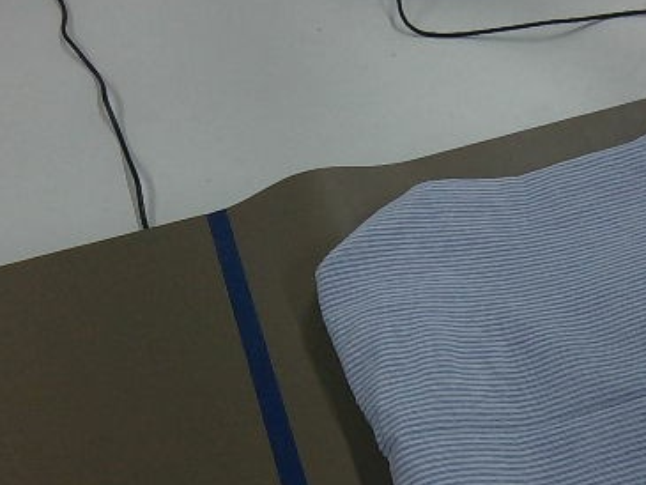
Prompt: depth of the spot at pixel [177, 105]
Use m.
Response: Close to 0.632m.

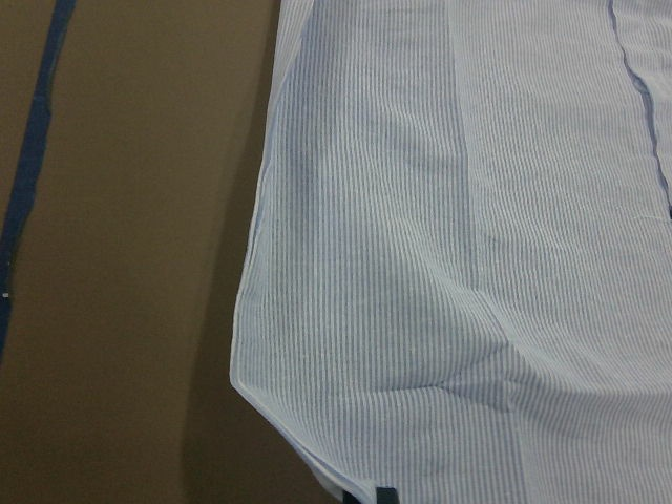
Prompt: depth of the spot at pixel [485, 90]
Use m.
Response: Close to 0.293m.

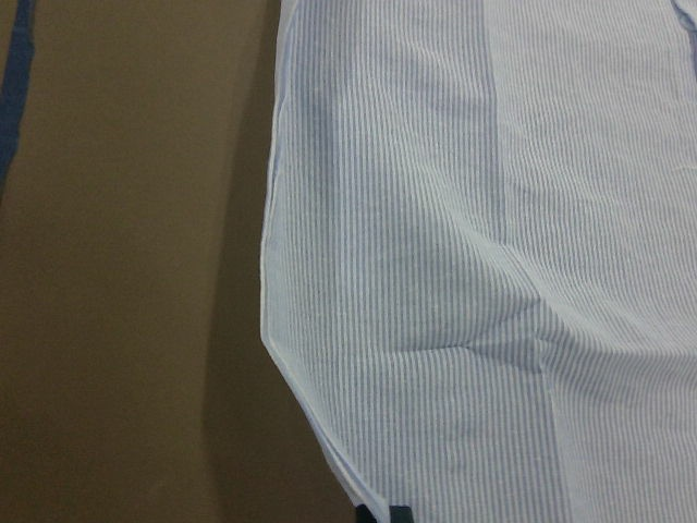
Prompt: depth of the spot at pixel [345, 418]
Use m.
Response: Close to 0.198m.

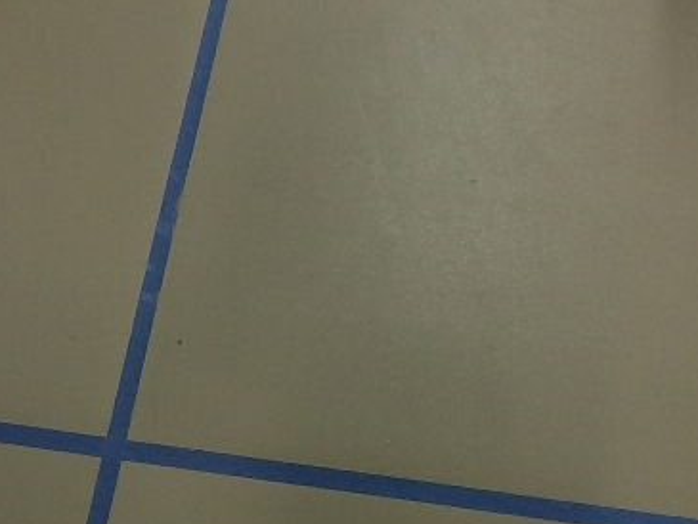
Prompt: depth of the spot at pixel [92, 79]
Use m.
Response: Close to 0.496m.

